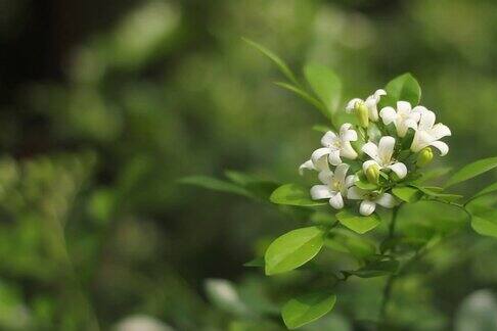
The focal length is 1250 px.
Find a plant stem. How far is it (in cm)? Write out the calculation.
Position in the image: (391, 276)
Edges: (382, 323), (396, 205)
Size in the image = sqrt((396 - 382)**2 + (323 - 205)**2) = 119 px
Actual size ~ 6.1 cm
Depth = focal length * actual size / size in the image = 1250 * 6.1 / 119 = 64.1 cm
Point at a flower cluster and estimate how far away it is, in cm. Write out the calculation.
Position in the image: (374, 152)
Edges: (311, 194), (434, 113)
Size in the image = sqrt((434 - 311)**2 + (194 - 113)**2) = 147 px
Actual size ~ 6.9 cm
Depth = focal length * actual size / size in the image = 1250 * 6.9 / 147 = 58.7 cm
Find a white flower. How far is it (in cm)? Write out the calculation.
Position in the image: (370, 199)
Edges: (348, 195), (396, 203)
Size in the image = sqrt((396 - 348)**2 + (203 - 195)**2) = 49 px
Actual size ~ 2.3 cm
Depth = focal length * actual size / size in the image = 1250 * 2.3 / 49 = 58.7 cm
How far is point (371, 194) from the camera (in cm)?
58.3
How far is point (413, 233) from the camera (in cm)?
63.7
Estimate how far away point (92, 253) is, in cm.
83.7
